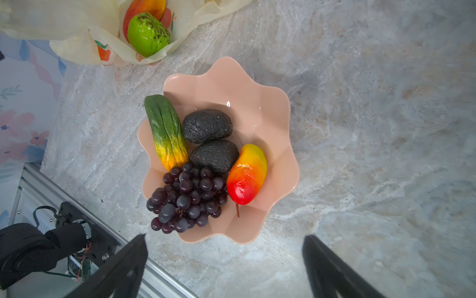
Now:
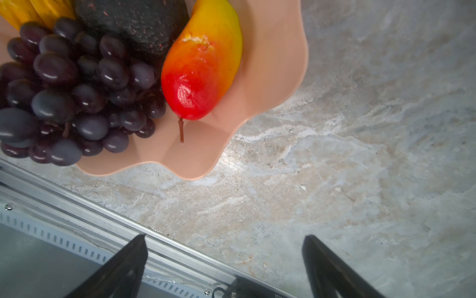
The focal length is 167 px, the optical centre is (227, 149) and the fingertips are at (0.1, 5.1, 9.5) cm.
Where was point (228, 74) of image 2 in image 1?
[260, 179]
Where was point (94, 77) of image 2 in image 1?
[197, 186]
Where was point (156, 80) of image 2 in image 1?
[223, 184]
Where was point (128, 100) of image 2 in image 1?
[210, 196]
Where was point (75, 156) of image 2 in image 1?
[185, 227]
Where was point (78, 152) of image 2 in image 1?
[186, 225]
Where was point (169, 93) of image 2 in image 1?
[231, 191]
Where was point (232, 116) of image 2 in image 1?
[266, 200]
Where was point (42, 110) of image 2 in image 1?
[180, 203]
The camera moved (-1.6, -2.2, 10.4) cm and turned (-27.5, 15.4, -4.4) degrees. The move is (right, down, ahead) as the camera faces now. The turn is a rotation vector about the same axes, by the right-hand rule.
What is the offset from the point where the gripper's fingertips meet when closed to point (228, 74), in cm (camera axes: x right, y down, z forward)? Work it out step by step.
Same point in image 1: (260, 179)
Lens distortion: small, but non-square pixels can throw off triangulation
Estimated depth ~ 11.8 cm
Right of the camera ~ 0.1 cm
Down from the camera ~ -4.9 cm
Offset = (right, down, depth) - fingertips = (0.1, -4.9, 11.8) - (0.1, 5.1, 9.5) = (0.0, -10.0, 2.3) cm
Between the fingers? no
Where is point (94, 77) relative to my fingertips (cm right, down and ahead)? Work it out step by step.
Same point in image 1: (197, 186)
Lens distortion: small
Corrected for the turn = (197, 186) rotated by (27.5, -15.4, 4.4) degrees = (146, 99)
Disparity in x = 146 - 94 = 52 px
Pixels from centre = 146 - 227 = -81 px
Depth = (focal length * move right - pixels from centre * move ahead) / disparity = (167 * (-1.6) - (-81) * 10.4) / 52 = (-267.2 - (-842.4)) / 52 = 575.2 / 52 = 11.1 cm
Right of the camera ~ -8.9 cm
Down from the camera ~ -4.5 cm
Offset = (right, down, depth) - fingertips = (-8.9, -4.5, 11.1) - (0.1, 5.1, 9.5) = (-9.0, -9.6, 1.6) cm
Between the fingers? no
